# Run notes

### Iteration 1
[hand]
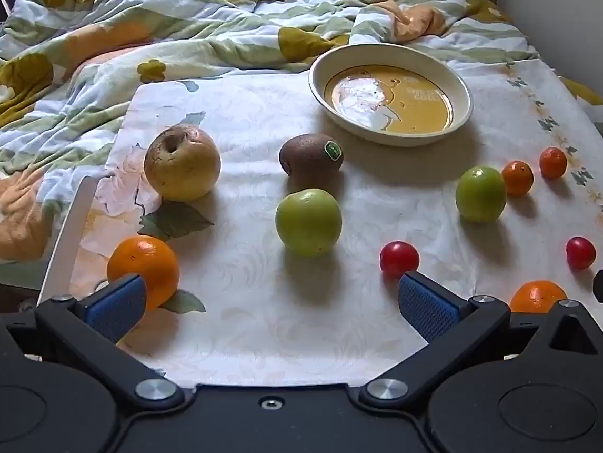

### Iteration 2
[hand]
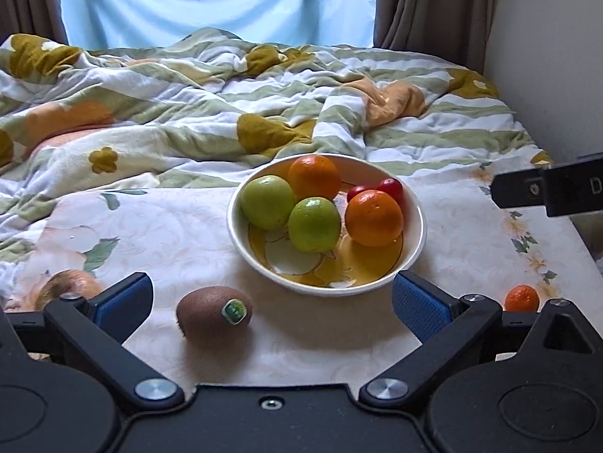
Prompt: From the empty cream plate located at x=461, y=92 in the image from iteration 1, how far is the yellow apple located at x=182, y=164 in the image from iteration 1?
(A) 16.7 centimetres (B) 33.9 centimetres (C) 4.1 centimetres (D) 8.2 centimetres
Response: B

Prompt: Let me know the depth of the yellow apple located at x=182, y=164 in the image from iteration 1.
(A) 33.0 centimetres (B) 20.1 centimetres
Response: A

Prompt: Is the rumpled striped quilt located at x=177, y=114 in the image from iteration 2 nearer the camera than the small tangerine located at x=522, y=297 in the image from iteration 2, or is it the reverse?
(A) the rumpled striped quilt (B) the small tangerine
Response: B

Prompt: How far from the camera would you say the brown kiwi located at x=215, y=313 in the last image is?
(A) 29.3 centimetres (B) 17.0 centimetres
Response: A

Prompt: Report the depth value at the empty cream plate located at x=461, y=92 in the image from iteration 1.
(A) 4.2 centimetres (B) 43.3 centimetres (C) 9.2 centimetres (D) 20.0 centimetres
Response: B

